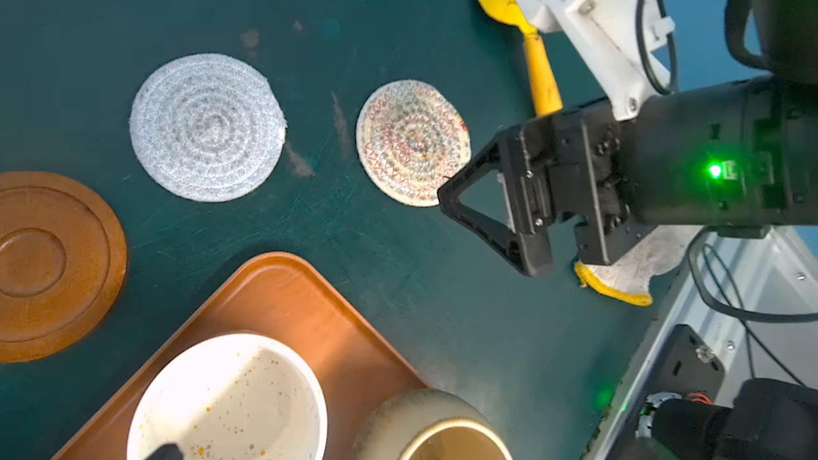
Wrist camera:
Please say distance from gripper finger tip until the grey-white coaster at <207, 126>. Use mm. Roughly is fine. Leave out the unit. 286
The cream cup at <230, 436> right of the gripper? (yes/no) No
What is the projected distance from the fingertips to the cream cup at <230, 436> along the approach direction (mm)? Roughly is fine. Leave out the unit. 132
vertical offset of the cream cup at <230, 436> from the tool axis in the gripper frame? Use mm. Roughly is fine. 166 down
